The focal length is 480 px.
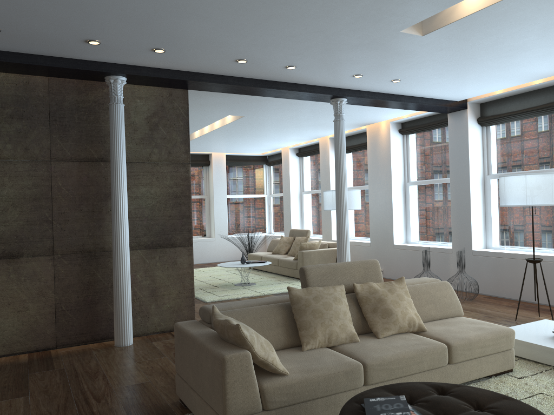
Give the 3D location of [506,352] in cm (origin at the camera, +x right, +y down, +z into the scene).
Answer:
(186, 117, 388)

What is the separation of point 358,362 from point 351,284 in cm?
89

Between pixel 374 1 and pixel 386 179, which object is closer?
pixel 374 1

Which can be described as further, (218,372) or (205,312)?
(205,312)

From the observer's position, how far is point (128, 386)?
393cm

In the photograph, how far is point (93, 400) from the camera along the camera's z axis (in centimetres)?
365

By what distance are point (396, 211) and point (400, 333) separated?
18.2 ft

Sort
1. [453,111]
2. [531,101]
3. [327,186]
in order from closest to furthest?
1. [531,101]
2. [453,111]
3. [327,186]

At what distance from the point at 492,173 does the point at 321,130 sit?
11.5 feet

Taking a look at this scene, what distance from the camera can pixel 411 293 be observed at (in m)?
4.23

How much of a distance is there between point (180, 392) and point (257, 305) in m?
0.83

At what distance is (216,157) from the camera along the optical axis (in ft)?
43.3

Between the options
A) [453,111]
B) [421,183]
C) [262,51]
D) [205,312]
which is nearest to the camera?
[205,312]

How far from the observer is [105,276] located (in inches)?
210

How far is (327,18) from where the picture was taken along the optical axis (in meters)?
4.00

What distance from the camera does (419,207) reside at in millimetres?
8934

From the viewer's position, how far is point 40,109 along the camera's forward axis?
5.07 m

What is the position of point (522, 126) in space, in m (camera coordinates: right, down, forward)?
(3.64, -1.21, 7.11)

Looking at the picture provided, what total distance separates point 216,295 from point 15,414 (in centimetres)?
458

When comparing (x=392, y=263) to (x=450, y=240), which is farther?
(x=392, y=263)

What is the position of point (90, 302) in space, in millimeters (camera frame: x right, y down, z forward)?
(-2051, 1048, 5264)

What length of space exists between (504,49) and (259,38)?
8.46ft

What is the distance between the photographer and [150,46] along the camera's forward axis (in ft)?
14.9
